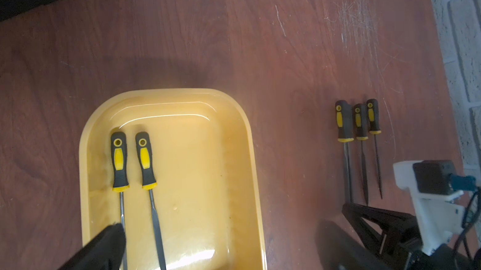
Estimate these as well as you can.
<question>How far in front of the end effector tip, along its axis, is the yellow box at (x=194, y=123)? Measure in mm.</question>
<answer>181 millimeters.</answer>
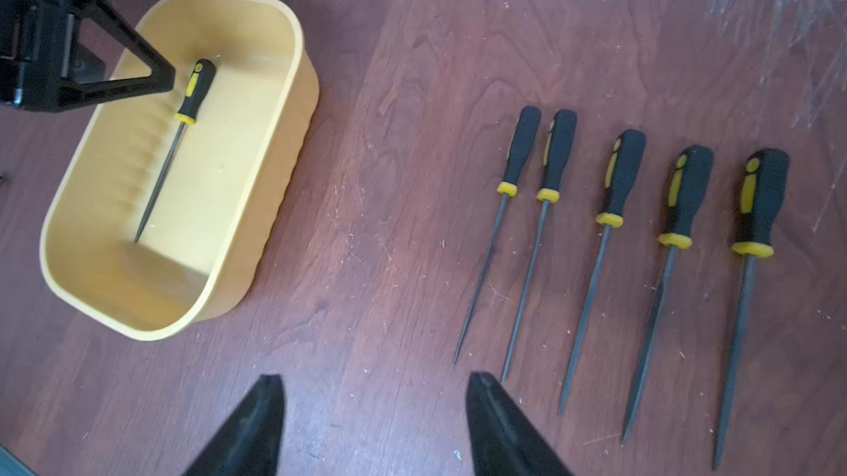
<question>How far in front of the end effector tip, along its axis, is the yellow storage box at (x=149, y=286)? Measure in mm.</question>
<answer>171 millimeters.</answer>
